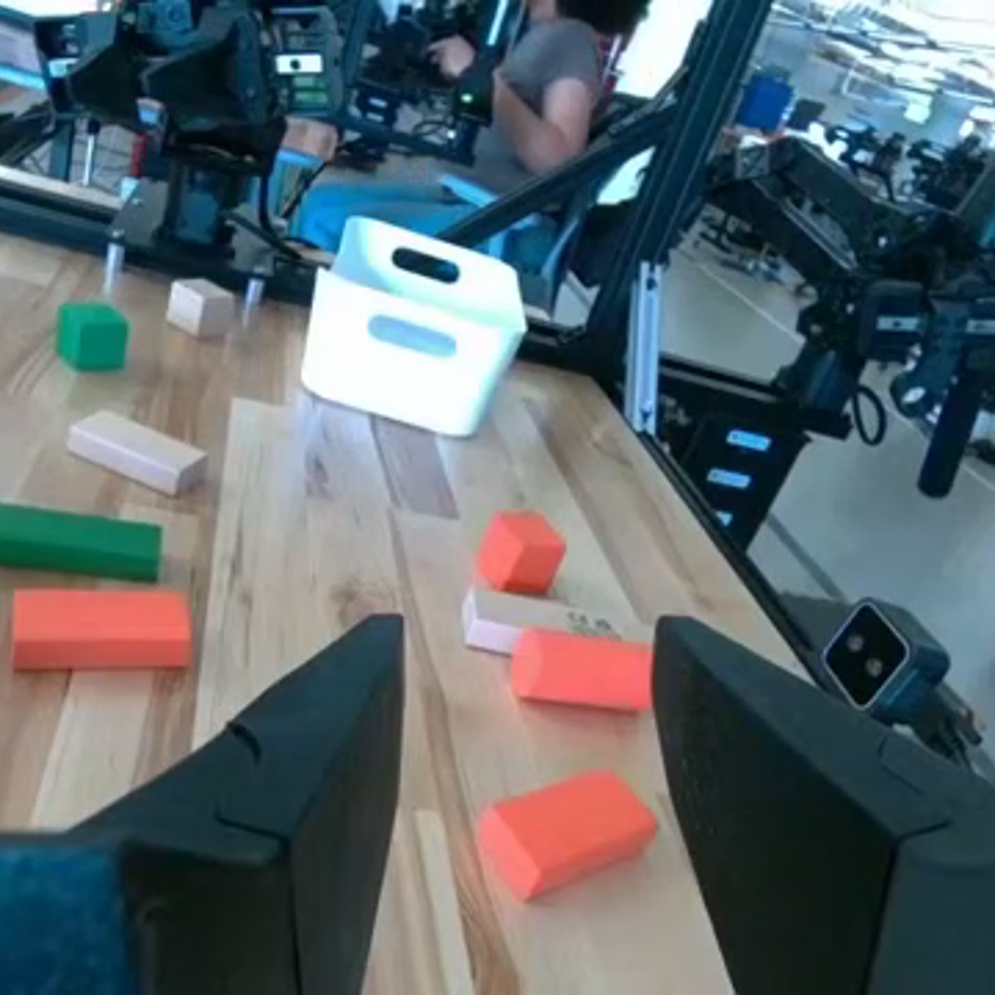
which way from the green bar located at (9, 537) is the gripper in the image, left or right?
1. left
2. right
2.
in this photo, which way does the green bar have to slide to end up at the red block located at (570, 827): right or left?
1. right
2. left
1.
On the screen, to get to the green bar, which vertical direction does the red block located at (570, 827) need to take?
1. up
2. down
1.
